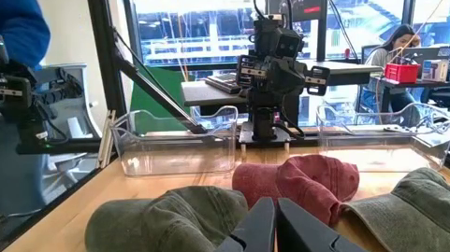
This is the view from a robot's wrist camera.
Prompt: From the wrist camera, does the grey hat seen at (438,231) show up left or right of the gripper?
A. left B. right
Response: B

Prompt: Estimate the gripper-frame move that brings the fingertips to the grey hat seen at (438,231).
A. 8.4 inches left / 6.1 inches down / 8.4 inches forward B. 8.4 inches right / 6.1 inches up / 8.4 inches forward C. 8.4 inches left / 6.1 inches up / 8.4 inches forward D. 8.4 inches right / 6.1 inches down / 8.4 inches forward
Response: D

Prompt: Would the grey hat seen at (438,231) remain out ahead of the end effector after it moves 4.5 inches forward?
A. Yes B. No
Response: A

